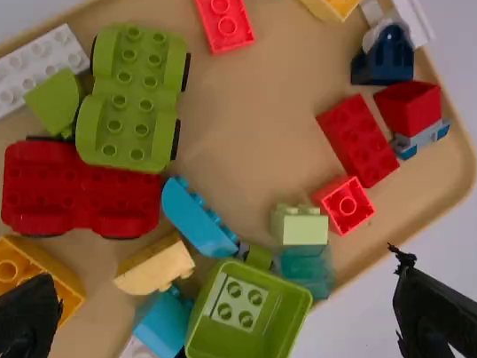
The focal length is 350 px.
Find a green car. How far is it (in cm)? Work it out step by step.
Pixel: (129, 99)
Endpoints: (120, 168), (144, 28)
Size in pixels = √((144 − 120)² + (168 − 28)²) = 142 px
Real size ≈ 9.3 cm
Distance from the camera = focal length × real size / size in pixels = 350 × 9.3 / 142 = 22.9 cm
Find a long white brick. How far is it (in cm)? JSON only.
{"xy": [11, 80], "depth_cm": 22.1}
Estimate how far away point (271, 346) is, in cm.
22.6
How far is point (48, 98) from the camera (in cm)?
20.5
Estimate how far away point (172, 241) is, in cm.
22.4
